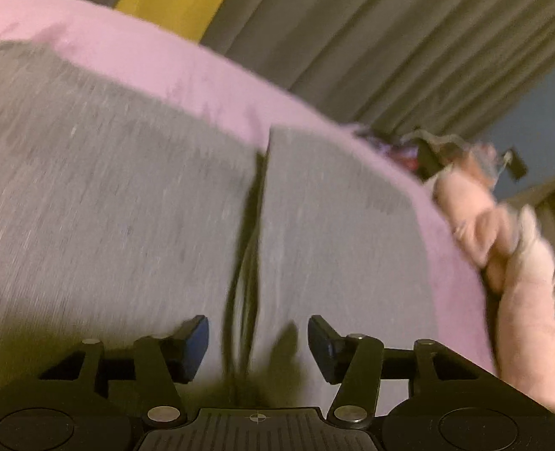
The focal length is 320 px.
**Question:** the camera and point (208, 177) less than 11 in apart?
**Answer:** Yes.

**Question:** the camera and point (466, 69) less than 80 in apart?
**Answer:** Yes.

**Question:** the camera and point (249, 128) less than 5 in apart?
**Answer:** No.

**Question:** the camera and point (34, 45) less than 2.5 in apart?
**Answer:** No.

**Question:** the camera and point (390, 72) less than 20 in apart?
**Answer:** No.

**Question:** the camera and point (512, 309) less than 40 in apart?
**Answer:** Yes.

